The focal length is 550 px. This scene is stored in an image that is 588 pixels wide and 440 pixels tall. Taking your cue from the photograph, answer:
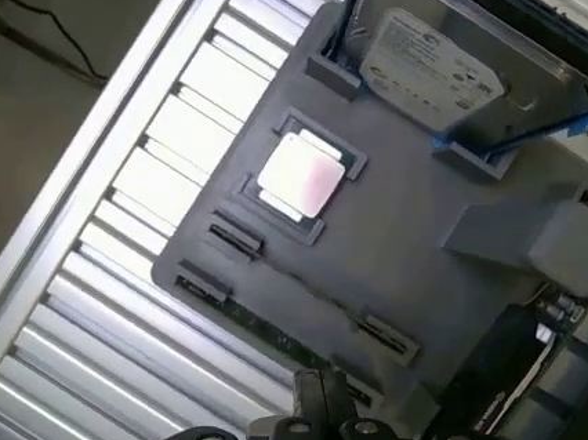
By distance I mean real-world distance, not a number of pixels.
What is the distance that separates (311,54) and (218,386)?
0.698 feet

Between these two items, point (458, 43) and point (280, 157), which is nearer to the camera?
point (458, 43)

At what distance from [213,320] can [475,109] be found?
0.20 metres

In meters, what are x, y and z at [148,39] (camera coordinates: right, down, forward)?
(-0.093, -0.115, 0.342)

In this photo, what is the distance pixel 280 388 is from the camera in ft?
1.14

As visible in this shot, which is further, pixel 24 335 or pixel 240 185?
pixel 24 335

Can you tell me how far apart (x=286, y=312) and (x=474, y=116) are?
158 millimetres

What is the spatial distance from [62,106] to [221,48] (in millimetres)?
991

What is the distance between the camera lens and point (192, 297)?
1.036ft

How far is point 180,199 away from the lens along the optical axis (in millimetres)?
344

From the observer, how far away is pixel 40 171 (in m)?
1.21

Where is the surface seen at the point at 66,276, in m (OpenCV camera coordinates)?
(-0.148, 0.037, 0.348)

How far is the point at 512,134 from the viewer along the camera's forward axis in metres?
0.27

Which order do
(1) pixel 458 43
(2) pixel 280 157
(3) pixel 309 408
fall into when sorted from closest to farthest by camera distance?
(3) pixel 309 408, (1) pixel 458 43, (2) pixel 280 157

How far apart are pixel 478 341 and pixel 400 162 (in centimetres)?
12.1

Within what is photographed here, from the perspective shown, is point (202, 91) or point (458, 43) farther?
point (202, 91)

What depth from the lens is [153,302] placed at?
13.71 inches

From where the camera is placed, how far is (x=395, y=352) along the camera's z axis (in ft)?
1.04

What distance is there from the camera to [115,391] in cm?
34.8

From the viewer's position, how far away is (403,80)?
0.28 meters

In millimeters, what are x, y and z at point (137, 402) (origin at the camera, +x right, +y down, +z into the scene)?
(-102, 118, 348)

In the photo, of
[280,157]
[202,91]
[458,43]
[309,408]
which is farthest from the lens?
[202,91]

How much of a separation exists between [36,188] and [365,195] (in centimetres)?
107.4
